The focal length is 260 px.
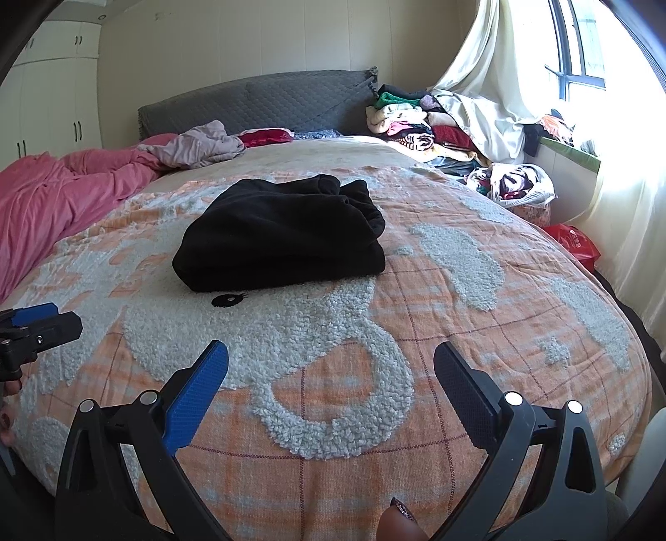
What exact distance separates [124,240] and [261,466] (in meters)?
0.445

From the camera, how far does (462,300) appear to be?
19.8 cm

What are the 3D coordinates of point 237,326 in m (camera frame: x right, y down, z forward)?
(-0.072, 0.041, 0.182)

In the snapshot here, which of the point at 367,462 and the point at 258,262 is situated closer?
the point at 367,462

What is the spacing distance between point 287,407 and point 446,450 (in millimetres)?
94

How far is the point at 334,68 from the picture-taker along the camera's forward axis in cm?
173.6

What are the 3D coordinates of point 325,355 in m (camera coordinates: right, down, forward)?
(-0.004, 0.055, 0.162)

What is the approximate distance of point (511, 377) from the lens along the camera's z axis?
0.130 metres

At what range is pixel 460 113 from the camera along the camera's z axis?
132.6cm

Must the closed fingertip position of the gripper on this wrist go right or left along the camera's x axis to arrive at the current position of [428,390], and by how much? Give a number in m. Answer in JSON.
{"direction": "right", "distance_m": 0.057}

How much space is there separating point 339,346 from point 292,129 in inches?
80.54

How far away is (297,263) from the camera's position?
21.5cm

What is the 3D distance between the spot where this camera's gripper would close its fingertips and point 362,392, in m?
0.040

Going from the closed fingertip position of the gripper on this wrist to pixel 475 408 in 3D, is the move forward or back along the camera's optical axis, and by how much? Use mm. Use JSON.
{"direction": "back", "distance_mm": 64}

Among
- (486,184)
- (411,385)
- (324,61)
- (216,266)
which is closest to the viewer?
(411,385)

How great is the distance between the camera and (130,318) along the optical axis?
7.16 inches

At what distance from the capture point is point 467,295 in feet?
0.666

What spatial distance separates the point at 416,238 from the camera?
0.958 feet

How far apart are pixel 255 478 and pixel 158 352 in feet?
0.391

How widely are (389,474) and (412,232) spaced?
27.5 centimetres

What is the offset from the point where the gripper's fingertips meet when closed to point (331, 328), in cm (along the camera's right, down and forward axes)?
(-0.1, 0.4, 5.1)

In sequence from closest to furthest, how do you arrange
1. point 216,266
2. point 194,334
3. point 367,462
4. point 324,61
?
point 367,462 → point 194,334 → point 216,266 → point 324,61

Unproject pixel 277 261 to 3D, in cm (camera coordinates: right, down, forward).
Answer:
(-4.6, -1.0, 21.3)

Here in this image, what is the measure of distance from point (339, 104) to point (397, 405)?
7.067 feet

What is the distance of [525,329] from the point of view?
16.5 cm

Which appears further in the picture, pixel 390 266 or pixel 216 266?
pixel 390 266
